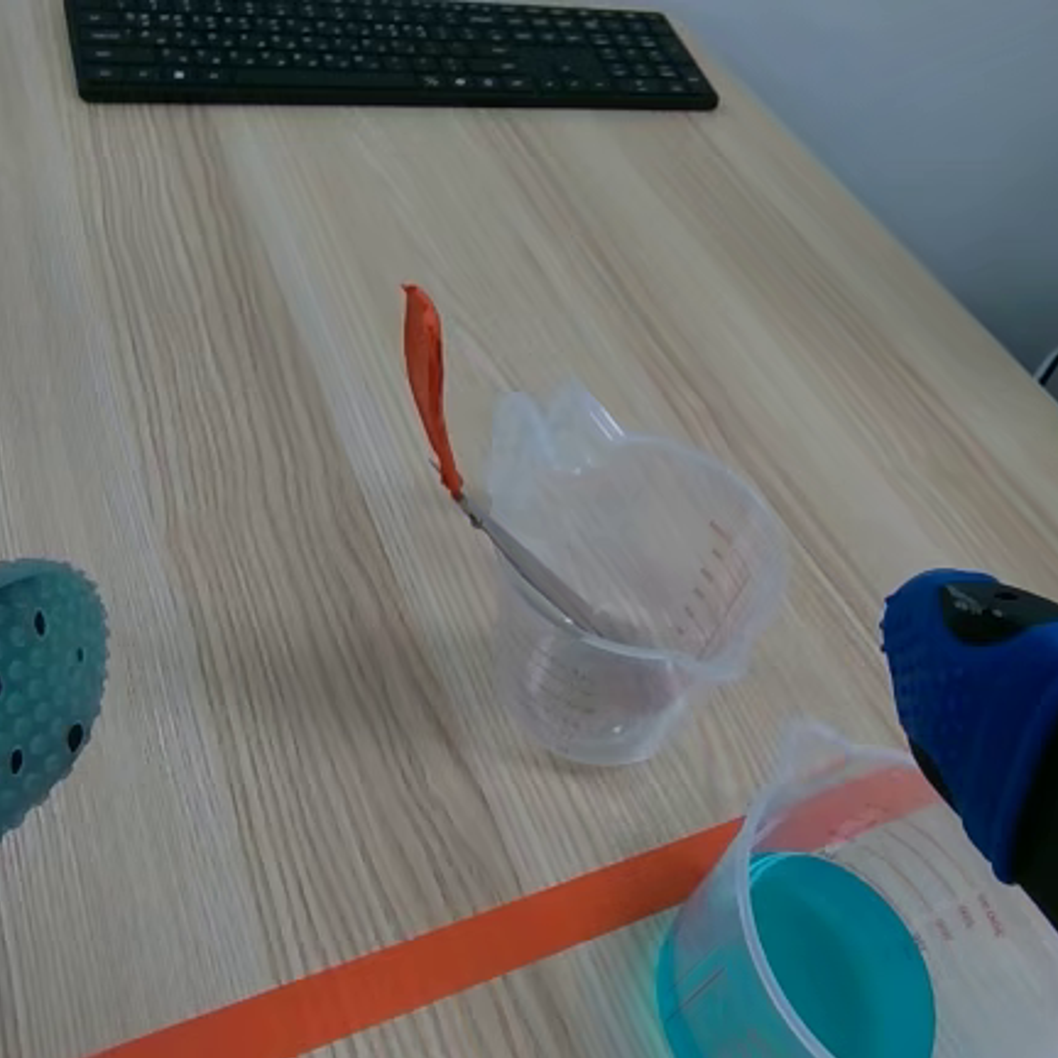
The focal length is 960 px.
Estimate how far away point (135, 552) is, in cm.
36.5
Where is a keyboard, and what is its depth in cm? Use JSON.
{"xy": [143, 50], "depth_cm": 56.2}
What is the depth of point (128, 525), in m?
0.372
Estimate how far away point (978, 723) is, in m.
0.096
